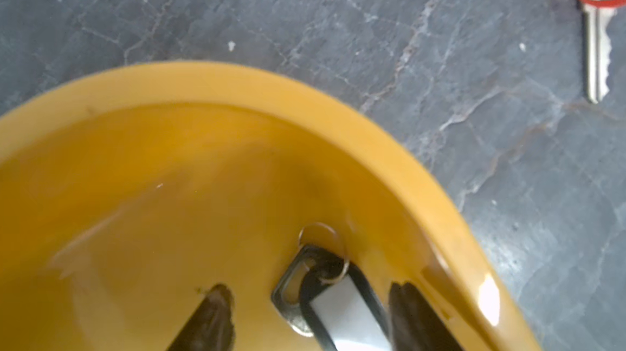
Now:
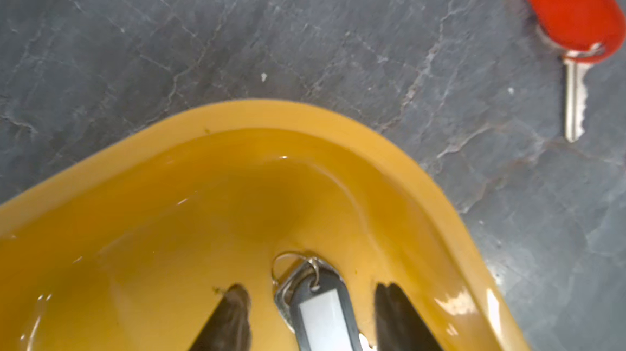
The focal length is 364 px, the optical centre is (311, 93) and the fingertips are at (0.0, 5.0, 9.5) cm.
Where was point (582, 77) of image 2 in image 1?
[605, 26]
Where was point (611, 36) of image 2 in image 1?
out of view
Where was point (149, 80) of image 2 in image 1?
[95, 57]
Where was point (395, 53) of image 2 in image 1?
[385, 10]
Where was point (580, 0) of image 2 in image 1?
out of view
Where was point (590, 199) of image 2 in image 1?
[619, 168]
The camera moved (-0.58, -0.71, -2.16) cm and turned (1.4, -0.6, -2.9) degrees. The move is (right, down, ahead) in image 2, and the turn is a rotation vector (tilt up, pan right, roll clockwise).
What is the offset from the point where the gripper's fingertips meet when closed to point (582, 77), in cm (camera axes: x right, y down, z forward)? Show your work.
Same point in image 1: (605, 26)
Lens distortion: small
Without the rotation = (605, 26) rotated by (-1.4, 0.6, 2.9) degrees = (613, 50)
Disparity in x = 613 - 582 = 31 px
Pixels from centre = 613 - 311 = 302 px
Depth = (focal length * move right - pixels from centre * move ahead) / disparity = (364 * (-0.58) - 302 * (-2.16)) / 31 = (-211.12 - (-652.32)) / 31 = 441.2 / 31 = 14.2 cm
Right of the camera = (x - centre x) * depth / focal length = (582 - 311) * 14.2 / 364 = 10.6 cm
Down from the camera = (y - centre y) * depth / focal length = (77 - 93) * 14.2 / 364 = -0.6 cm
From the fingertips = (right, down, depth) - fingertips = (10.6, -0.6, 14.2) - (0.0, 5.0, 9.5) = (10.6, -5.6, 4.7) cm
Between the fingers? no
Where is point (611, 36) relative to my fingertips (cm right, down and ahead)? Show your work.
Same point in image 1: out of view, so can't triangulate
Depth ~ 12.9 cm
Right of the camera = (x - centre x) * depth / focal length = (611 - 311) * 12.9 / 364 = 10.6 cm
Down from the camera = (y - centre y) * depth / focal length = (36 - 93) * 12.9 / 364 = -2.0 cm
From the fingertips = (right, down, depth) - fingertips = (10.6, -2.0, 12.9) - (0.0, 5.0, 9.5) = (10.6, -7.0, 3.4) cm
Between the fingers? no
